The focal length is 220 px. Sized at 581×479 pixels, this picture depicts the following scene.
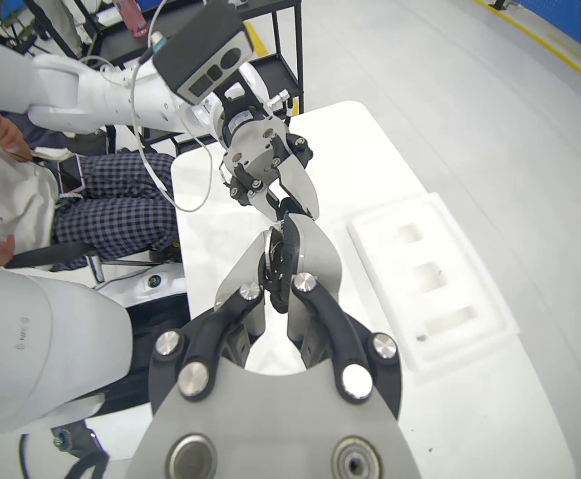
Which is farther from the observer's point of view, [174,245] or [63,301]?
[174,245]

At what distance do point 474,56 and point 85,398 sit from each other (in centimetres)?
280.3

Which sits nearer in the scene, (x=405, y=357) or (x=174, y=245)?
(x=405, y=357)

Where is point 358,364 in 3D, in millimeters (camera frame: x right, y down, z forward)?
(22, 39, 61)

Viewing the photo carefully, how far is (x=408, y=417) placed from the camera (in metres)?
0.35

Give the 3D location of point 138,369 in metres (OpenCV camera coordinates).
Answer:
(-0.471, 0.450, 0.670)

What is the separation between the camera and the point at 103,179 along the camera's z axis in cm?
69.8

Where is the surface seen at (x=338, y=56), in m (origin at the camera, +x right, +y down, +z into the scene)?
(0.440, -1.416, 1.664)

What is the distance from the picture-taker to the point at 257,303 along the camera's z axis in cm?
8.1

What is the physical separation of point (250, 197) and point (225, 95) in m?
0.12

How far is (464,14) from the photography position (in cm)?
180.2

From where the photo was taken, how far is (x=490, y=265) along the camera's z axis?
0.96m

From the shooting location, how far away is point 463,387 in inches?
13.91

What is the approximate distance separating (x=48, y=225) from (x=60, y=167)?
0.22m

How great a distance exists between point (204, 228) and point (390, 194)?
1.503ft

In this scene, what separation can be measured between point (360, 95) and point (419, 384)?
168.0 cm

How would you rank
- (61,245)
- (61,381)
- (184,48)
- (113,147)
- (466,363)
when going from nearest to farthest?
(184,48), (61,381), (466,363), (61,245), (113,147)

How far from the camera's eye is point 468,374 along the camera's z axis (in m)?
0.36

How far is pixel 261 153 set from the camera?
20.5 cm

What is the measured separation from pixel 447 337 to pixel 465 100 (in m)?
1.76

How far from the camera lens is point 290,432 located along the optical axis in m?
0.05

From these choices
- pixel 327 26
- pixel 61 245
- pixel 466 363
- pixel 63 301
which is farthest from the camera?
pixel 327 26

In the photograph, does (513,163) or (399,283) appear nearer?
(399,283)
